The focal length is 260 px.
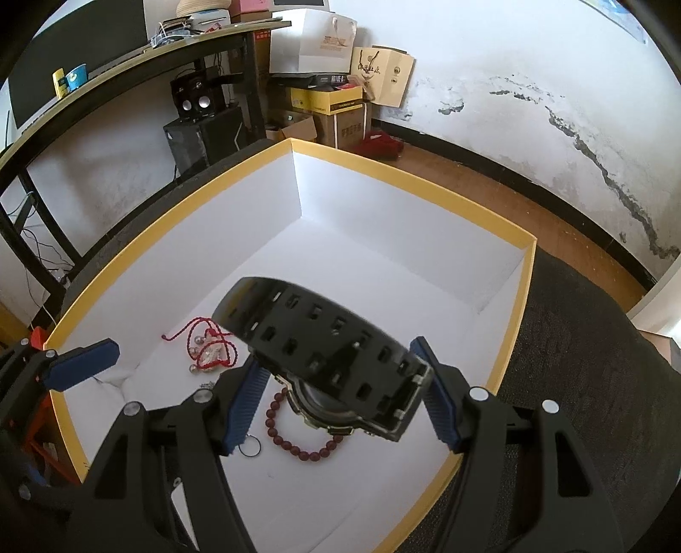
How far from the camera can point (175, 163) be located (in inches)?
38.27

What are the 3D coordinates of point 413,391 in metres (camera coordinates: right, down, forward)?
(0.021, 0.033, 0.069)

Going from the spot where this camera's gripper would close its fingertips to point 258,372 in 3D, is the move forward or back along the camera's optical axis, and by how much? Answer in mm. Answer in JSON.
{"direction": "back", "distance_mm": 32}

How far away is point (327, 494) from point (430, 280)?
8.39 inches

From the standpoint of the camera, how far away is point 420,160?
1.30 m

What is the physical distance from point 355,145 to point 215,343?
4.396 feet

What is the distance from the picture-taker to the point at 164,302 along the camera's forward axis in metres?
0.20

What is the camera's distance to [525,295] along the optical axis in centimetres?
11.8

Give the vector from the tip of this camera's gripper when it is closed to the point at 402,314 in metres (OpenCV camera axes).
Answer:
(0.054, -0.004, 0.105)

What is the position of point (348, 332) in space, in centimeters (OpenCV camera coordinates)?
(0.2, 1.4, 6.6)

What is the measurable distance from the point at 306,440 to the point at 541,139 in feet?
4.92

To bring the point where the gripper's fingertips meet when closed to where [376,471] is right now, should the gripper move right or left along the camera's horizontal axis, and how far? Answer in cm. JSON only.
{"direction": "right", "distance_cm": 2.5}

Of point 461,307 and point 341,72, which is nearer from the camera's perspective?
point 461,307

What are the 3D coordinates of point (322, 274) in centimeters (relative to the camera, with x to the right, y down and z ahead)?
(-1.9, -0.5, 26.3)

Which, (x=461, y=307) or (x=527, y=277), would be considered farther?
(x=461, y=307)

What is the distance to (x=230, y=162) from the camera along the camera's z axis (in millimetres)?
423

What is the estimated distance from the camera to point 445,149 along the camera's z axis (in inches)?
50.86

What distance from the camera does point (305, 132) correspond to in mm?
1010

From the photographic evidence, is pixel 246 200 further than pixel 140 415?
Yes

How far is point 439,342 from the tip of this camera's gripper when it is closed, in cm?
12.3

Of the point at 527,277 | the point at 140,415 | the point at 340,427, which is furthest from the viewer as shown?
the point at 527,277

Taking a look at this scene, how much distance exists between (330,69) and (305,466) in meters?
1.47

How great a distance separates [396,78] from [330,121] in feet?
1.55

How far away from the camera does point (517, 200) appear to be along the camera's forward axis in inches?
43.94

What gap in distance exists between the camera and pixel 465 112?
1.06 meters

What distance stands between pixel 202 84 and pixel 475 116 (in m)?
1.28

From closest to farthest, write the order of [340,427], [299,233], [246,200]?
[340,427]
[246,200]
[299,233]
